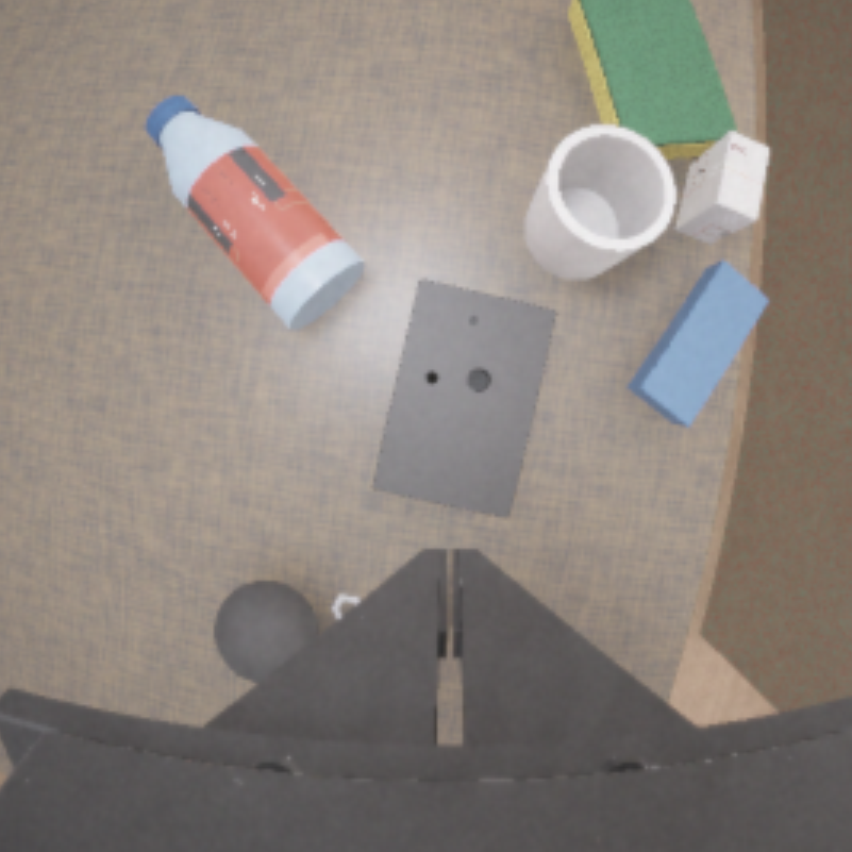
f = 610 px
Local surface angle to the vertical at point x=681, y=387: 90 deg
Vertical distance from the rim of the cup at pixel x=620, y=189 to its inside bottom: 7.3 cm
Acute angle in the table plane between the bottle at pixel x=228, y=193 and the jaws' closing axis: 48 deg
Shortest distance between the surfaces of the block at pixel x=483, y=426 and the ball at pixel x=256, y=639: 7.2 cm
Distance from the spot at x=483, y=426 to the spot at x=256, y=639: 15.2 cm
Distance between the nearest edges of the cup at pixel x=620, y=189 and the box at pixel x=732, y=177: 3.2 cm
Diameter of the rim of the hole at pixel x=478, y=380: 1.1 cm
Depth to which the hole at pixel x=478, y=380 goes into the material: 2.0 cm
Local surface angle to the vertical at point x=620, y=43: 90 deg
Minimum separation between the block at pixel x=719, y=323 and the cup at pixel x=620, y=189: 4.6 cm
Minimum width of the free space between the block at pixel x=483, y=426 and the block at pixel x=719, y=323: 5.2 cm
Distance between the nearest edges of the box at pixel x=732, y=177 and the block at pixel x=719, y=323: 1.4 cm
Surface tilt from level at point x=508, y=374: 1 deg
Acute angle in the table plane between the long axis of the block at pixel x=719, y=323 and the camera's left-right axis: 54 deg
